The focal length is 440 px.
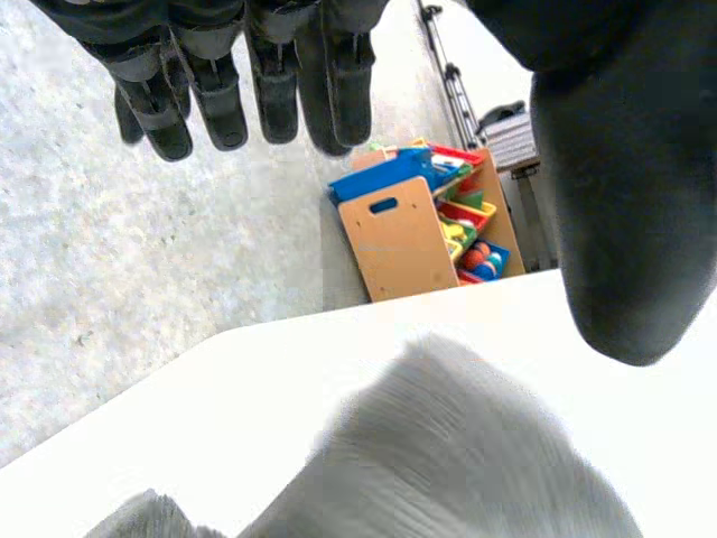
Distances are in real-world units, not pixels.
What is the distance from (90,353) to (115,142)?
372 millimetres

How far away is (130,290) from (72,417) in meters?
0.21

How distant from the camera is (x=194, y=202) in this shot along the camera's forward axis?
89.5cm

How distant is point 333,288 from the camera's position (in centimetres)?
123.8

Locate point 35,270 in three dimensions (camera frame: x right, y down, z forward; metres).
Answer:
(-0.473, -0.003, 0.636)

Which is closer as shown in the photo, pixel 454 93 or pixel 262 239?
pixel 262 239

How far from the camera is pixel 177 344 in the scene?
0.80 meters

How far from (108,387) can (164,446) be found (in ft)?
0.95

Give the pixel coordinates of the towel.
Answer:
[448,447]

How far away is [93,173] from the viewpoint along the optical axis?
2.406 ft

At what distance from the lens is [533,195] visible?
209.3cm

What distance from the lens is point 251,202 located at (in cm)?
103.0

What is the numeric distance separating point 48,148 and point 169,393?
0.43 metres

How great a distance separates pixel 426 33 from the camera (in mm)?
2475

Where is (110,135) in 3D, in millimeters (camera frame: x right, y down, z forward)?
(-441, -244, 771)

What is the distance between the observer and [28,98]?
0.67 m

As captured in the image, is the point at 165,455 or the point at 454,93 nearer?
the point at 165,455

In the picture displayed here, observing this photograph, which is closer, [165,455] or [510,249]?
[165,455]
